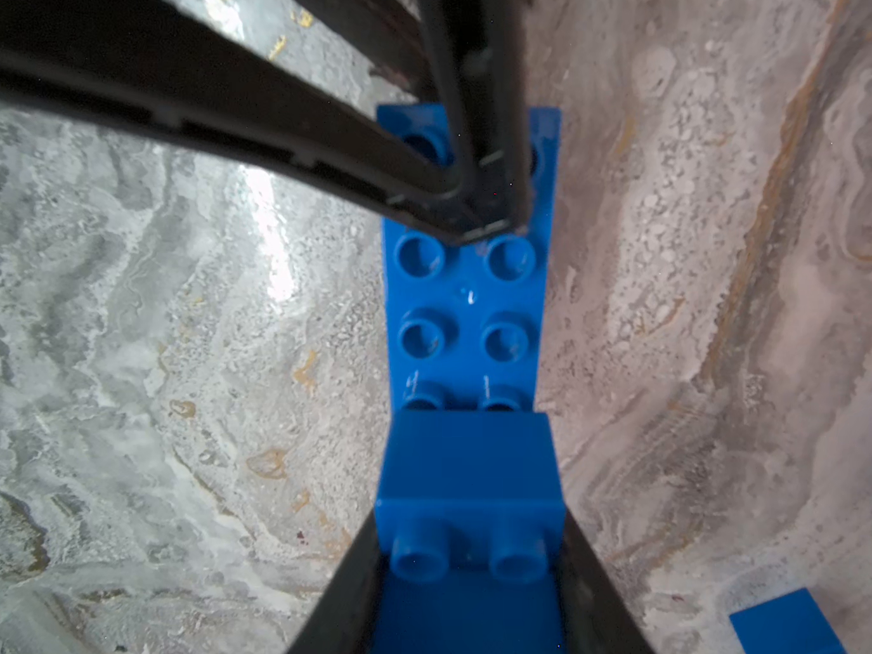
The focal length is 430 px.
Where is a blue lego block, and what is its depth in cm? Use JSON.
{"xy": [464, 296], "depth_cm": 8.2}
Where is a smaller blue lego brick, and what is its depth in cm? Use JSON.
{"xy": [786, 634], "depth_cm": 16.1}
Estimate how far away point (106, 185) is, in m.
0.12
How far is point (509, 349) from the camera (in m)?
0.09
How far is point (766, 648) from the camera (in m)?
0.16
